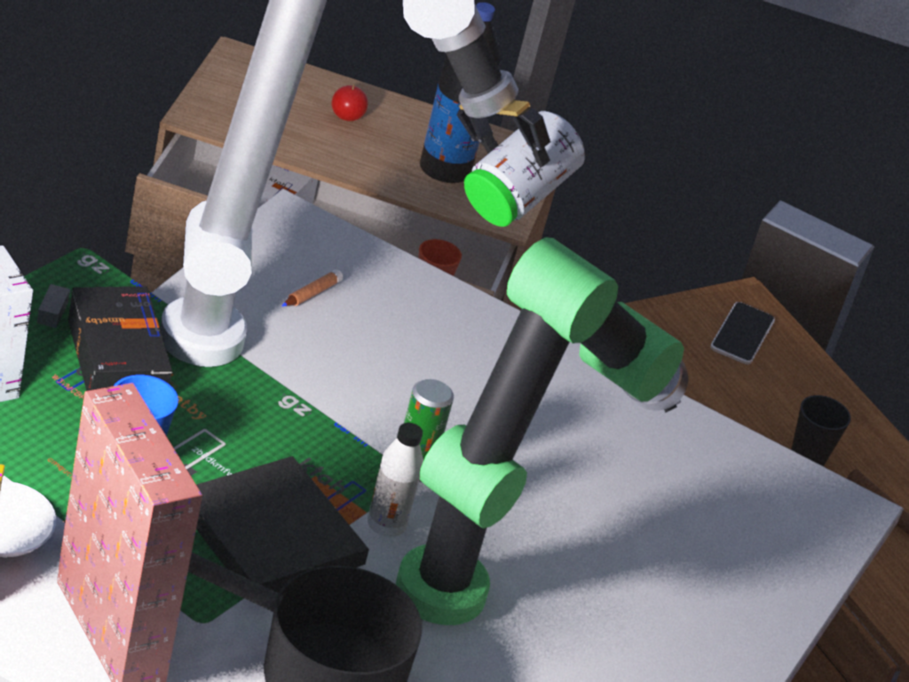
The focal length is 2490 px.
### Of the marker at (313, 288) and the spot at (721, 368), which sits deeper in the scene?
The spot at (721, 368)

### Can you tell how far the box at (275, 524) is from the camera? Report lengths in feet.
9.9 feet

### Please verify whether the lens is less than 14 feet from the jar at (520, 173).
Yes

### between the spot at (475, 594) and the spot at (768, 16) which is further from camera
The spot at (768, 16)

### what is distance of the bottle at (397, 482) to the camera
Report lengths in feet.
9.9 feet

